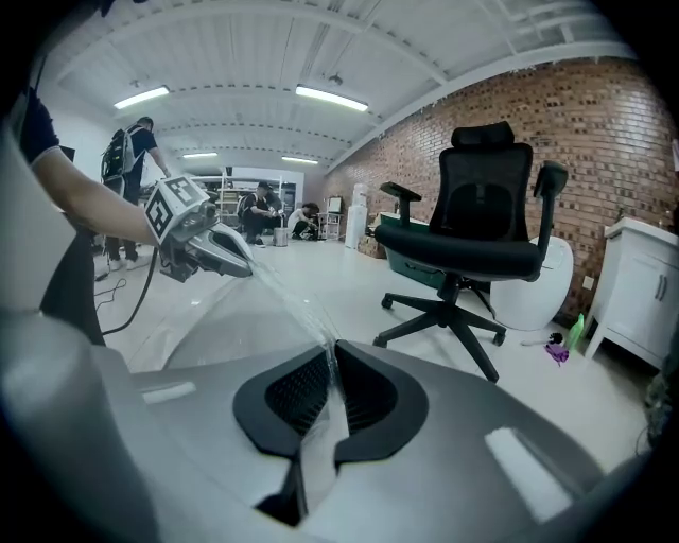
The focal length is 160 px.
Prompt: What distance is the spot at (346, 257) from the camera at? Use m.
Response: Around 2.246 m

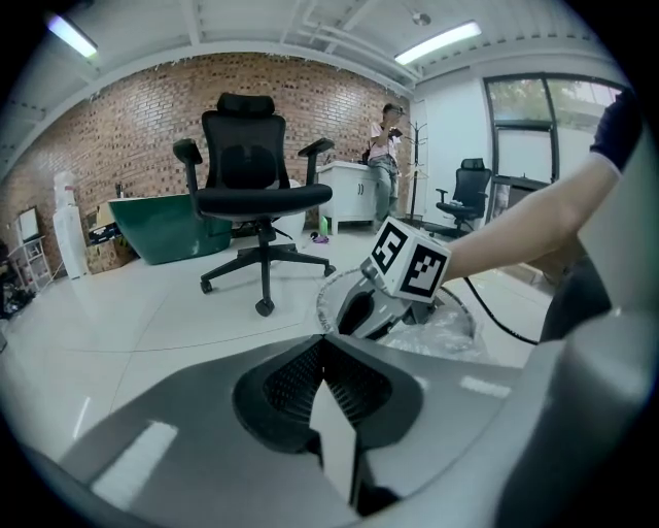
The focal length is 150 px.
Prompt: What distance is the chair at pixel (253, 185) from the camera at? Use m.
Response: Around 0.797 m

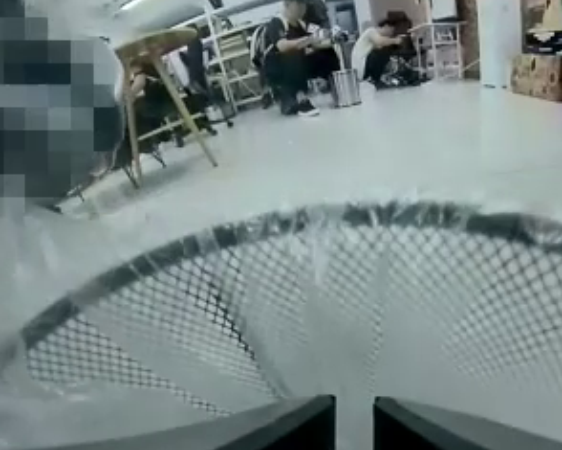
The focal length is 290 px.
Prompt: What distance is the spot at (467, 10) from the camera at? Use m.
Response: Around 2.599 m

